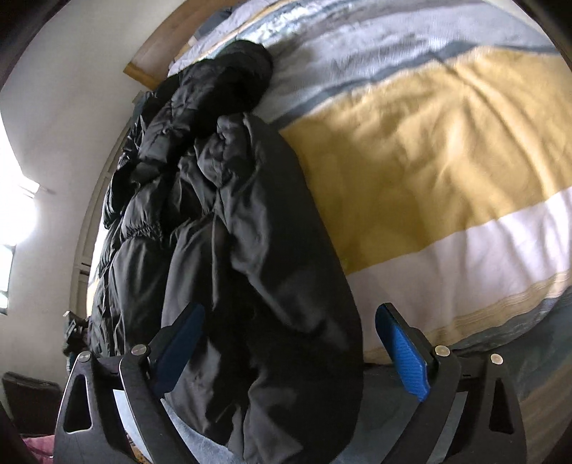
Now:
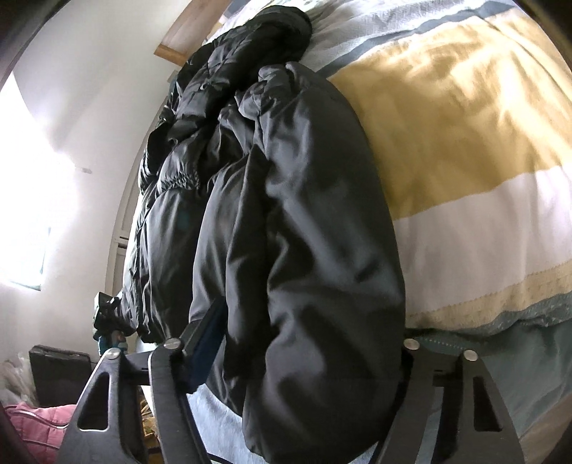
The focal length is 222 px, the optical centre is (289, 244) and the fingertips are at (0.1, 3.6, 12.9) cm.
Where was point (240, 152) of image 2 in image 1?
[200, 209]
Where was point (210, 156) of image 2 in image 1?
[171, 208]
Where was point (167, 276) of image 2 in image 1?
[137, 320]
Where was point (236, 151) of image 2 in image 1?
[196, 207]
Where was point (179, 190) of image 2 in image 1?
[144, 240]
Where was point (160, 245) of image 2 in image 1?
[129, 291]
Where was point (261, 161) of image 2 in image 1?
[225, 233]
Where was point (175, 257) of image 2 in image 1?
[144, 304]
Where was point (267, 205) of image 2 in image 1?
[234, 275]
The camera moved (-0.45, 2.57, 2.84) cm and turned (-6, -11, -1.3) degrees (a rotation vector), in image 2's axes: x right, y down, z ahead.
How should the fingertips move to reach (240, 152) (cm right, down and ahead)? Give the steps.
Match in image 1: (200, 209)
Lens distortion: too large to triangulate
Depth by eye ≈ 19.3 cm
Right of the camera ≈ -4.6 cm
Down from the camera ≈ -8.7 cm
From the fingertips = (right, down, depth) - fingertips = (-4.6, -8.7, 19.3) - (0.1, 3.6, 12.9) = (-4.7, -12.3, 6.4) cm
Would closing now pinch that exact spot? no
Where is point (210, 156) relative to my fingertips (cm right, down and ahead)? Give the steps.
Match in image 1: (171, 208)
Lens distortion: too large to triangulate
Depth by eye ≈ 21.2 cm
Right of the camera ≈ -8.4 cm
Down from the camera ≈ -9.4 cm
From the fingertips = (right, down, depth) - fingertips = (-8.4, -9.4, 21.2) - (0.1, 3.6, 12.9) = (-8.5, -13.0, 8.3) cm
Would closing now pinch that exact spot? no
